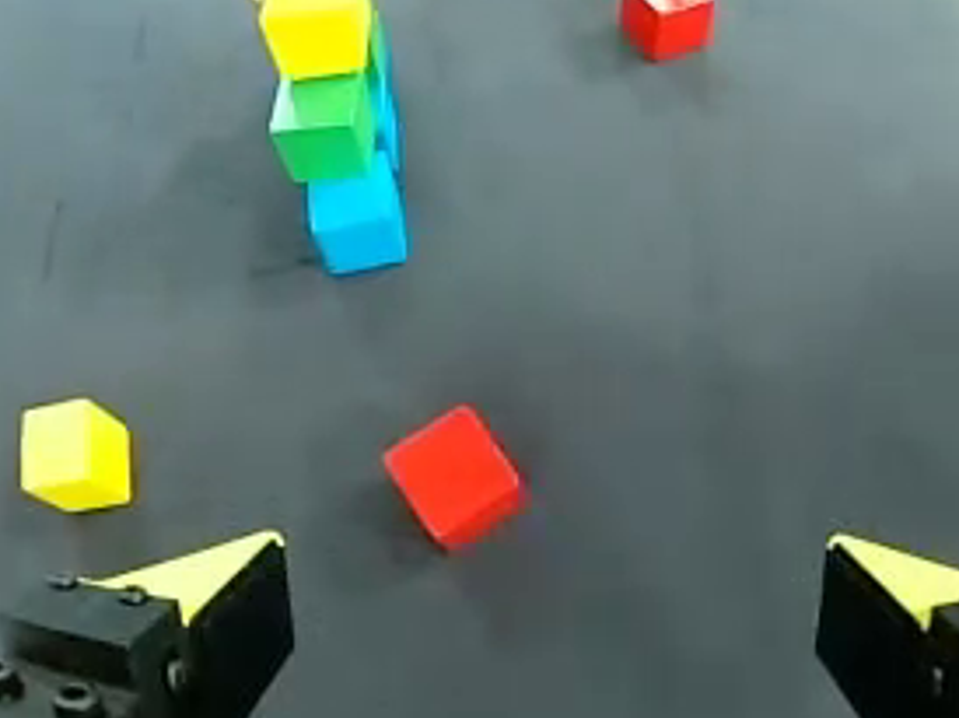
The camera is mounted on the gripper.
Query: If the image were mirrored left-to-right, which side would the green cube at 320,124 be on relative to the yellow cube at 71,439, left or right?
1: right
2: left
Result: 2
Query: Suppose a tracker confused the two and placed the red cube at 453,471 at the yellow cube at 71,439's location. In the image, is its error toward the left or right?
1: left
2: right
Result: 1
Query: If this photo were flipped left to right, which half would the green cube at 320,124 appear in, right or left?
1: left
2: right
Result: 2
